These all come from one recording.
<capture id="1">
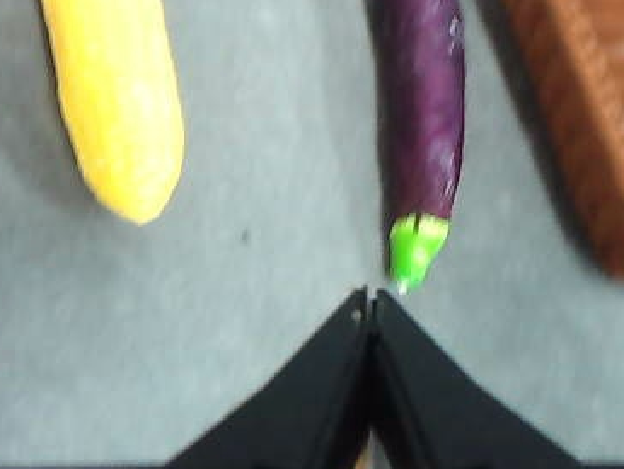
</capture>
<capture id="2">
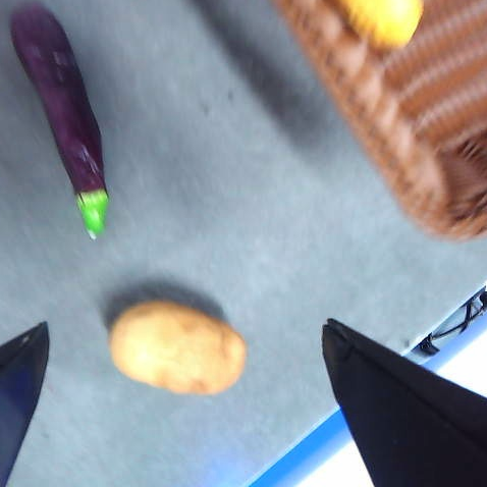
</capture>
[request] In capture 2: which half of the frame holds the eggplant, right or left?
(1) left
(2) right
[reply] 1
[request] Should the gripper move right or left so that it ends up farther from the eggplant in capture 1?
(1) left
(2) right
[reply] 1
